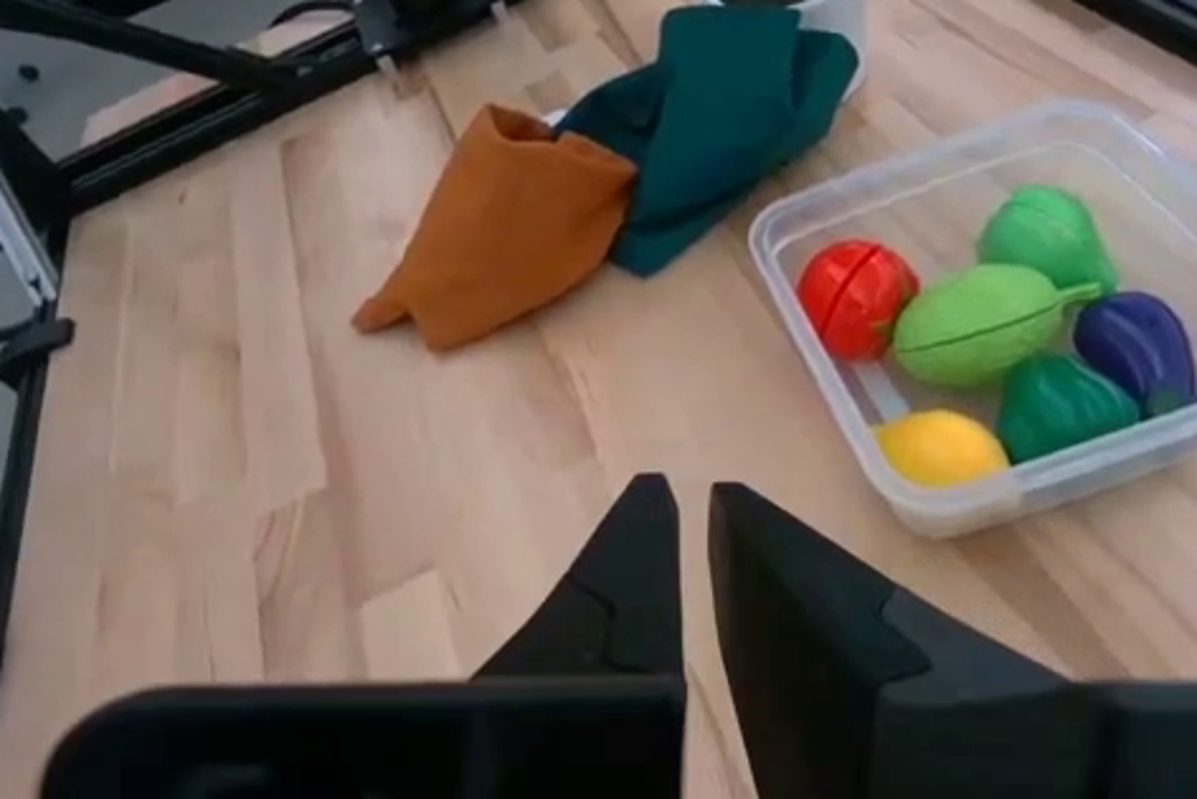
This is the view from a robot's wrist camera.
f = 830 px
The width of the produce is five centimetres.
